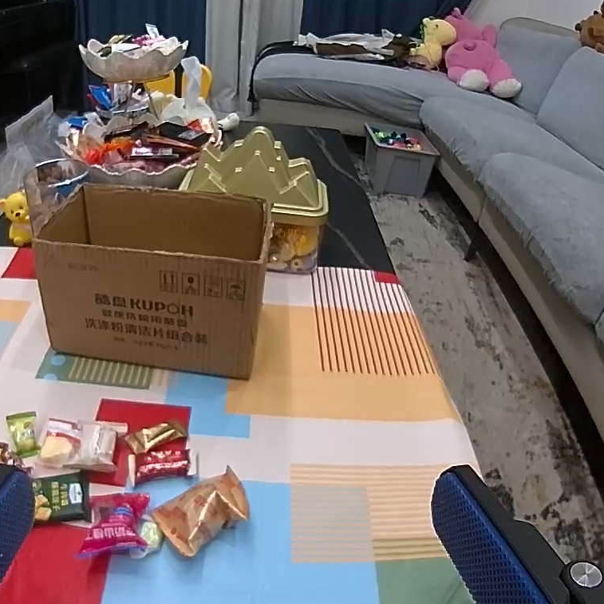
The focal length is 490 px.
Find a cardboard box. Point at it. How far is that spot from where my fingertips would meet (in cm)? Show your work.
Where the fingertips would meet: pixel (237, 457), depth ≈ 12.9 cm
Cardboard box: pixel (153, 278), depth ≈ 45.8 cm
Forward = object depth - fingertip depth = 45.8 - 12.9 = 32.9 cm
Right of the fingertips ≈ -7.6 cm
Down from the fingertips ≈ -7.7 cm
Total distance = sqrt(forward^2 + right^2 + down^2) = sqrt(32.9^2 + (-7.6)^2 + (-7.7)^2) = 34.6 cm
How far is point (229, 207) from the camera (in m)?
0.557
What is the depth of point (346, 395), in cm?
52.1
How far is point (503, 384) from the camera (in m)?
1.079
